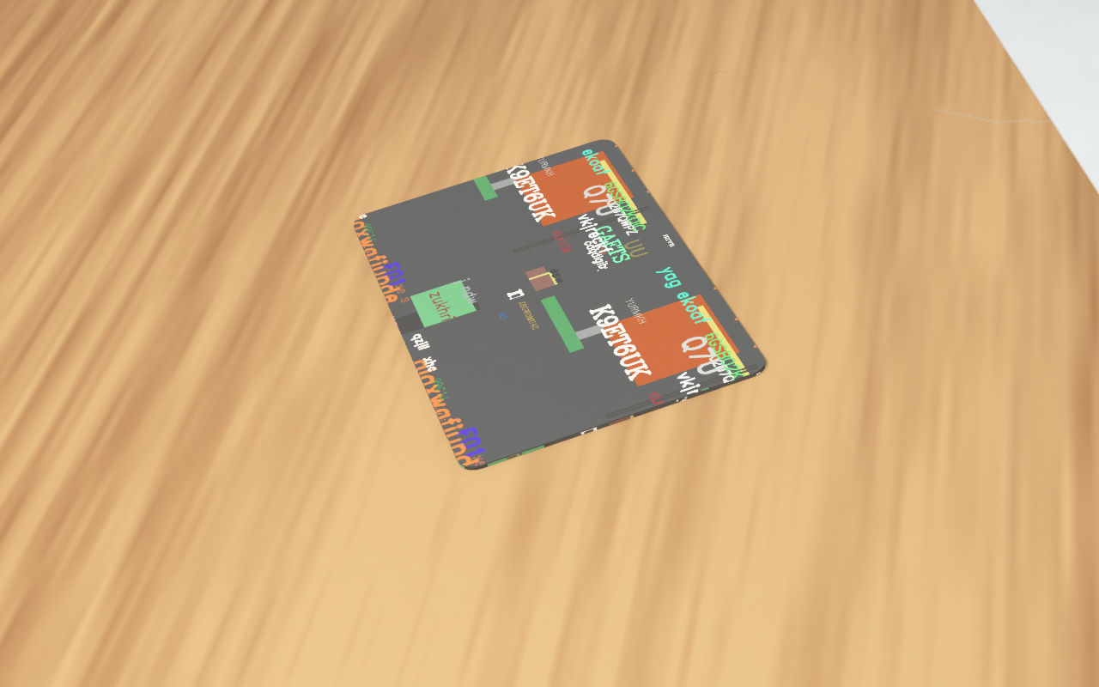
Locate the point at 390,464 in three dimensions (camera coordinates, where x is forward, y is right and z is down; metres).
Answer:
(0.348, -0.026, 0.020)

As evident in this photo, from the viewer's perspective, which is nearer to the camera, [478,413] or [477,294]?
[478,413]

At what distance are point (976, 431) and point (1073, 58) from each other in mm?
113

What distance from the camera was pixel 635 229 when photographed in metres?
0.389

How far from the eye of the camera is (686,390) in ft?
1.143

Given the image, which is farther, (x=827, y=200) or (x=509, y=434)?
(x=827, y=200)

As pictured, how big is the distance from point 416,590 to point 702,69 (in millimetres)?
156

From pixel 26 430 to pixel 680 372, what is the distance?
118mm

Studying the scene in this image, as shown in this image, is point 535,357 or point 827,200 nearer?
point 535,357

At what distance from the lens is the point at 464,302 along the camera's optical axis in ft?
1.248

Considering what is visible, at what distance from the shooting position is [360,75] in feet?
1.507

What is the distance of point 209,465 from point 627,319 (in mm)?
76

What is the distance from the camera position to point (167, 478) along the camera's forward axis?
356 millimetres

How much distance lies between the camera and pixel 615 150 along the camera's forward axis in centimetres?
41.3

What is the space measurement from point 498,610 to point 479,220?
107mm

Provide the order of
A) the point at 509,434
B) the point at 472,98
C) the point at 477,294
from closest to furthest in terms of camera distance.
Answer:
the point at 509,434, the point at 477,294, the point at 472,98

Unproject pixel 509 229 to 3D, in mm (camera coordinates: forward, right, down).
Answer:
(397, -8, -21)

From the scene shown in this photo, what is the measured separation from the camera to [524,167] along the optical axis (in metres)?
0.414

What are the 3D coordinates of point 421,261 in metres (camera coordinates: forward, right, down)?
(0.394, -0.024, -0.015)

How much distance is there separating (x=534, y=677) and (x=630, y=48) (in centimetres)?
18.3

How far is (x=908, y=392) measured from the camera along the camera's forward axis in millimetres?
339

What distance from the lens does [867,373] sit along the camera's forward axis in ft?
1.131

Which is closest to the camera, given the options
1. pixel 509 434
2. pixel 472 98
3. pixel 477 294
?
pixel 509 434
